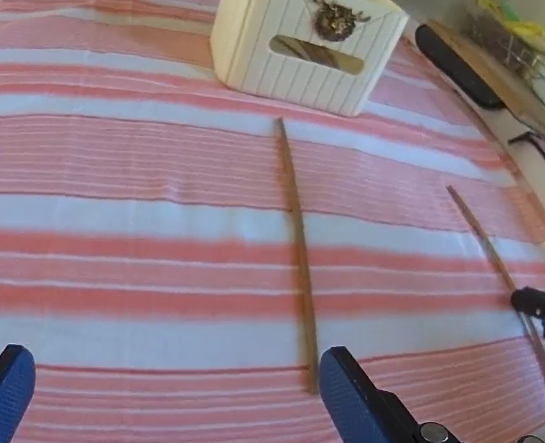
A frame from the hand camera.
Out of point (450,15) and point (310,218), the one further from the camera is point (450,15).
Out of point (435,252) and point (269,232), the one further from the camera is point (435,252).
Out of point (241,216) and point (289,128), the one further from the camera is point (289,128).
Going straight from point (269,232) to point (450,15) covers 38.6 in.
